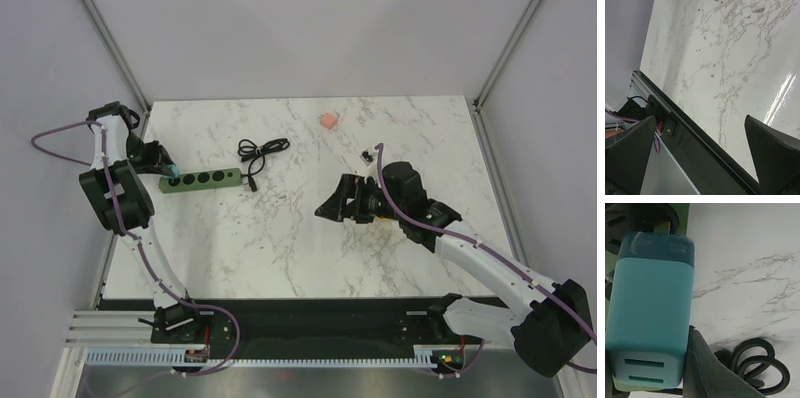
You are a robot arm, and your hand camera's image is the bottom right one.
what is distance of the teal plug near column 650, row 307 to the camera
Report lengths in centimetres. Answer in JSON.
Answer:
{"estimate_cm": 11.8}
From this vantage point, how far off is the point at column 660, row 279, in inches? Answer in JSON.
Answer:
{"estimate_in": 4.8}
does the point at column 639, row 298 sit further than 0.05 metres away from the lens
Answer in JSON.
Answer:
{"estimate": true}
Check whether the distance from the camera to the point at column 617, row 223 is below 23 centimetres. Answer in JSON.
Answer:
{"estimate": true}
